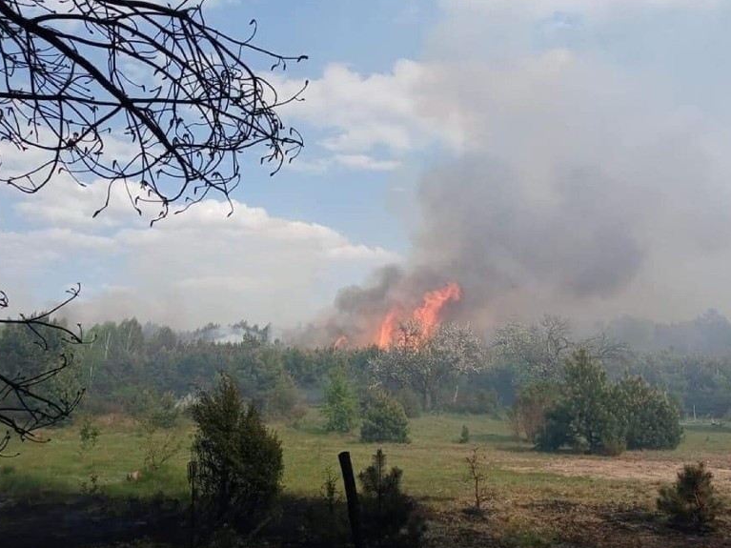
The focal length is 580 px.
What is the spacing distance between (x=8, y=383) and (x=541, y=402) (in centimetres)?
3327

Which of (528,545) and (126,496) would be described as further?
(126,496)

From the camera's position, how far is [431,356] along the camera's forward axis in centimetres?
5904

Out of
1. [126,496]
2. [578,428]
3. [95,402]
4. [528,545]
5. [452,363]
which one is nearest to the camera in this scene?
[528,545]

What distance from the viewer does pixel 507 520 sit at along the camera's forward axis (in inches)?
457

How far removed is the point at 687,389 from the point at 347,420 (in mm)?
44649

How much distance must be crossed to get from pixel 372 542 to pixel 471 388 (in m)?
56.7

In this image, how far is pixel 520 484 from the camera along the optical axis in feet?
54.9

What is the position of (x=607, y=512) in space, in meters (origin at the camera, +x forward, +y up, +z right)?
(12.41, -5.09, 5.17)

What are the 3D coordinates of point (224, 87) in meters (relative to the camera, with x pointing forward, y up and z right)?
(2.62, 0.84, -0.63)

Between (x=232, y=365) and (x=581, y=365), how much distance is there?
34507mm

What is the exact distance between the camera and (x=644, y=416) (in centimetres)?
3118

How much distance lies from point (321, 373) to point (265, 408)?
1551 centimetres

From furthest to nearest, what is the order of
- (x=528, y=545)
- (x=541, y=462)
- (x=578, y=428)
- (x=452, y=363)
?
(x=452, y=363) → (x=578, y=428) → (x=541, y=462) → (x=528, y=545)

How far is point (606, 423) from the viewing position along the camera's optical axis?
93.2 ft

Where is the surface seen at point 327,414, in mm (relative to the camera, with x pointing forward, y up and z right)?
(37375, -8952, -2423)

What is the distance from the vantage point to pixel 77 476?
1704 centimetres

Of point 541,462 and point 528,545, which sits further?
point 541,462

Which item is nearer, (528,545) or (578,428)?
(528,545)

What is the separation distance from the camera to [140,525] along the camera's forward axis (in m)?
11.5

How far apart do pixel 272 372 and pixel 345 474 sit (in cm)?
4893

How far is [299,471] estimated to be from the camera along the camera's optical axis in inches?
745

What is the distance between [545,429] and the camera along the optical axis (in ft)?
98.9
